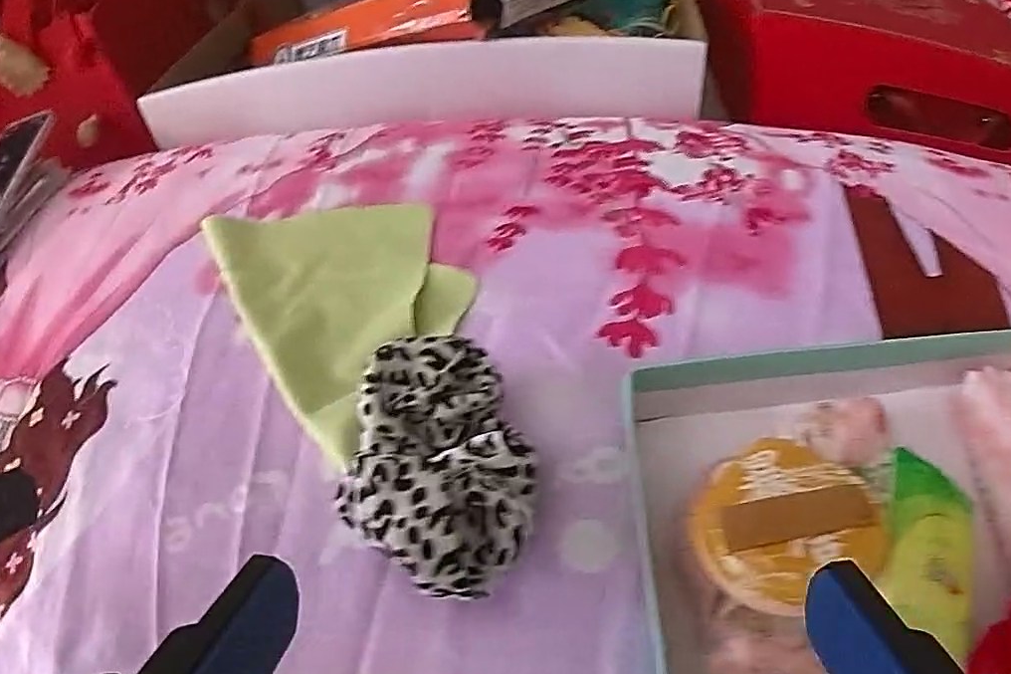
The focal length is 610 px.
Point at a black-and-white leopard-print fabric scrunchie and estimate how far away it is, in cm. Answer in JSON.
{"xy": [438, 486], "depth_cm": 15.8}
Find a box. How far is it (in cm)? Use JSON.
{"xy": [820, 41], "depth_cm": 34.8}
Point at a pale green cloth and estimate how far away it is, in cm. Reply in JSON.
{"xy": [322, 288], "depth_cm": 26.2}
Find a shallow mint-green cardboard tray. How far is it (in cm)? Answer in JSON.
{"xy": [687, 373], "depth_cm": 19.9}
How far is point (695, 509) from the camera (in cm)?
16.0
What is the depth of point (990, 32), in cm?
37.4
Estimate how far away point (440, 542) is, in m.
0.151
